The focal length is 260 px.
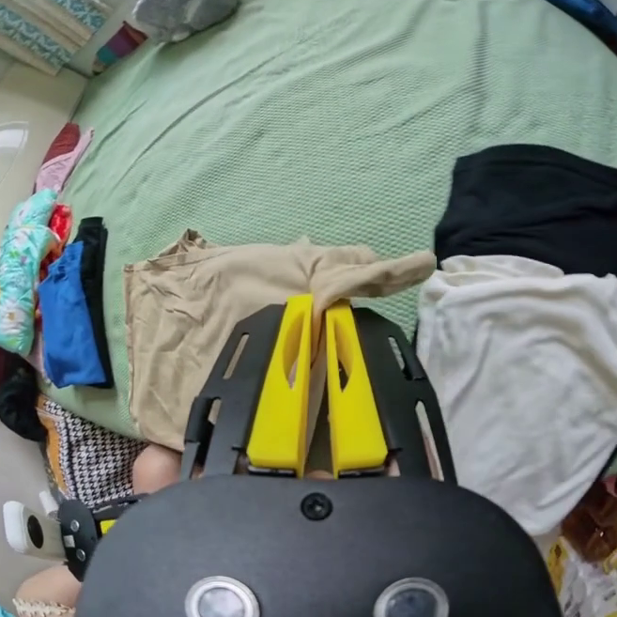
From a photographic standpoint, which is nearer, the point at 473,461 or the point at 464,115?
the point at 473,461

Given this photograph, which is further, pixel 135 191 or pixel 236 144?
pixel 135 191

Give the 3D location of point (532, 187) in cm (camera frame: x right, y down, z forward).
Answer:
(20.5, -11.3, 17.0)

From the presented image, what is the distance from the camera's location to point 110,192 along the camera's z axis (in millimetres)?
556

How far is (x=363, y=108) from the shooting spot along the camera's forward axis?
32.1 centimetres

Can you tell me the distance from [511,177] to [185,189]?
50.2 centimetres

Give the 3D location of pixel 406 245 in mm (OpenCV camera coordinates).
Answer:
(115, -75, 289)

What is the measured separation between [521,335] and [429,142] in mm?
268

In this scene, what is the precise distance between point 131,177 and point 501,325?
2.509ft

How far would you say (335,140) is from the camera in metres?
0.33

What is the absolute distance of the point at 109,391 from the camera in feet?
1.72

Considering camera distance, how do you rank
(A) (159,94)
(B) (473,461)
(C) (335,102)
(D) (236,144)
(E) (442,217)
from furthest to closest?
(A) (159,94)
(D) (236,144)
(C) (335,102)
(E) (442,217)
(B) (473,461)

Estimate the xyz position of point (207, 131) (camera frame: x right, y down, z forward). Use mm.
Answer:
(-210, -352, 438)

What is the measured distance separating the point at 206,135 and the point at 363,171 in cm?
34.6

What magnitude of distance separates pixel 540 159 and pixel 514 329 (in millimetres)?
167

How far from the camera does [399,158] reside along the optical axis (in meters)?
0.30

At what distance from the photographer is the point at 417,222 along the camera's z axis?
0.934ft

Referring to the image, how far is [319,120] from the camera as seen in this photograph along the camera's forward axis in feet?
1.14

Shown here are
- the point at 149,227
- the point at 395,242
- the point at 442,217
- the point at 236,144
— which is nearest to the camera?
the point at 442,217

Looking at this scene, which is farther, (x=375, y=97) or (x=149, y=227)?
(x=149, y=227)

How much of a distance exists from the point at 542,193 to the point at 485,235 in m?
0.07

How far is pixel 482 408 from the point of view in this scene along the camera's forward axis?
0.645ft

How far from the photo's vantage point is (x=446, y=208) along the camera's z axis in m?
0.26
